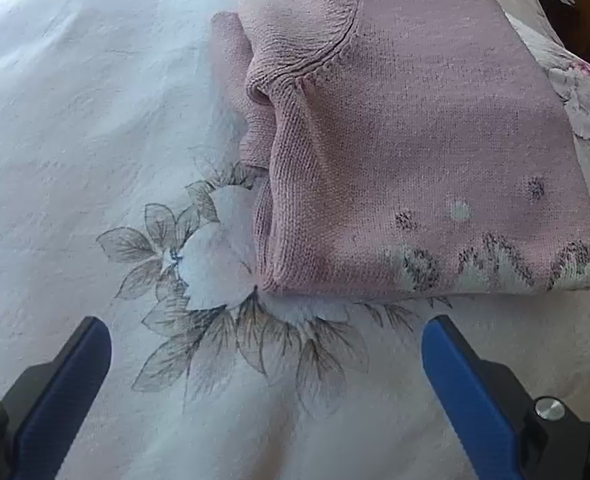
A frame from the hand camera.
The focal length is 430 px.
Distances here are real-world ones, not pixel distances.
From pixel [495, 77] to pixel [381, 268] it is 14.7 centimeters.
The real-world distance between pixel [46, 190] and pixel [130, 44] is approximately 15.0 centimeters.
From where the picture was taken, pixel [46, 190] is about 23.6 centimeters away.
Looking through the camera, pixel [277, 441] is about 21.4 centimeters away.
The scene depth at pixel [495, 77] is 23.9 centimeters.
The image puts pixel [351, 362] at a depth of 22.9 centimeters.
Pixel [187, 324] and pixel [277, 441] are 8.1 centimeters apart.
Of pixel [381, 268] and pixel [130, 44], the one nearer the lens is pixel [381, 268].
